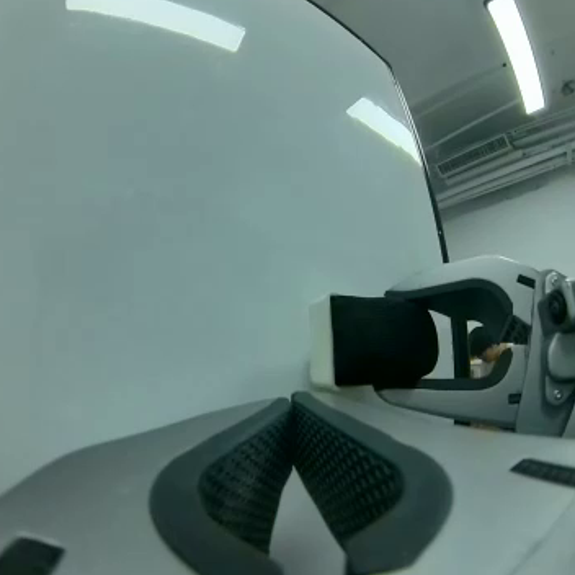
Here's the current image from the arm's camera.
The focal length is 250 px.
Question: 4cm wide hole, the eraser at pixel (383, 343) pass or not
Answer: nope

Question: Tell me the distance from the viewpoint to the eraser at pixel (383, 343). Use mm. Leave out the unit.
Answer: 142

